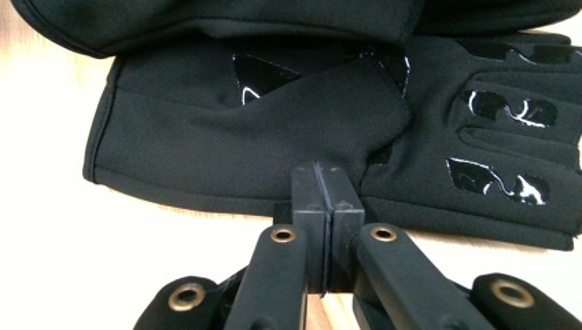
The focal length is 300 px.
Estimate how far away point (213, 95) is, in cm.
13.2
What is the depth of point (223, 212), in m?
0.11
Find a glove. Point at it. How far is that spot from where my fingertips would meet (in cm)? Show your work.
Where the fingertips would meet: at (314, 182), depth ≈ 11.2 cm
Glove: at (225, 112), depth ≈ 12.6 cm
Forward = object depth - fingertip depth = 12.6 - 11.2 = 1.4 cm
Right of the fingertips ≈ -3.6 cm
Down from the fingertips ≈ -2.9 cm
Straight-line distance = √(forward² + right² + down²) = √(1.4² + (-3.6)² + (-2.9)²) = 4.8 cm
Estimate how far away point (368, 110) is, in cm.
12.7
